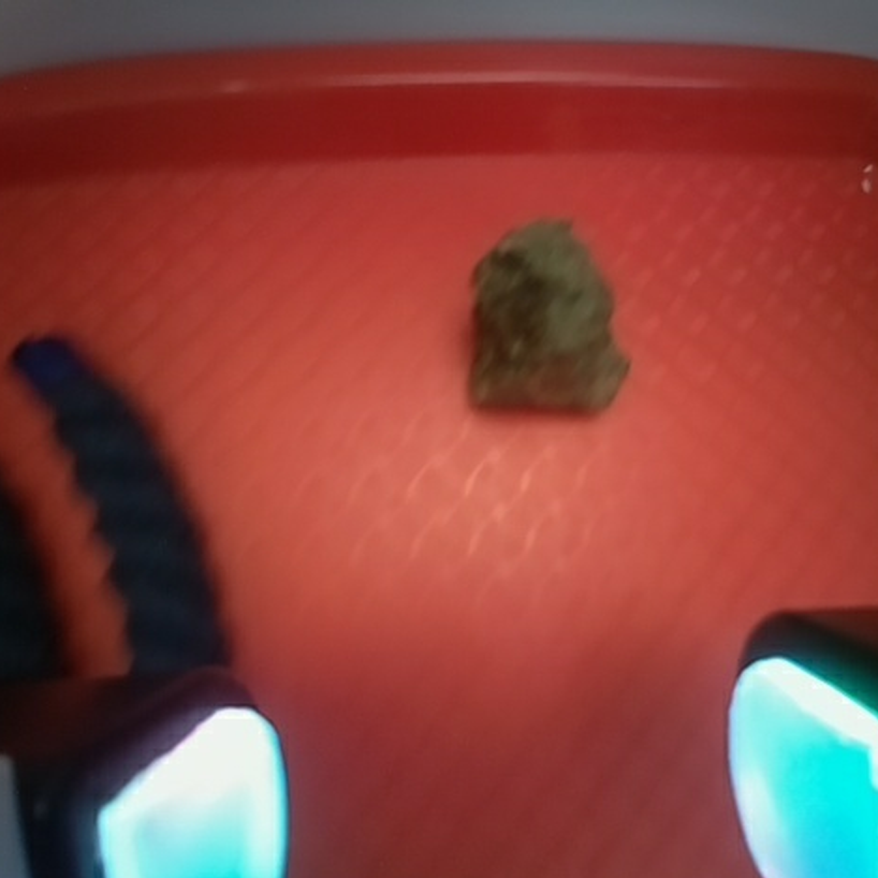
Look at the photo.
Question: How far away does the rock sit from the point where this was shot? A rough figure will do.
Answer: 0.11 m

Question: Wider than 0.01 m? I mean the rock.
Answer: yes

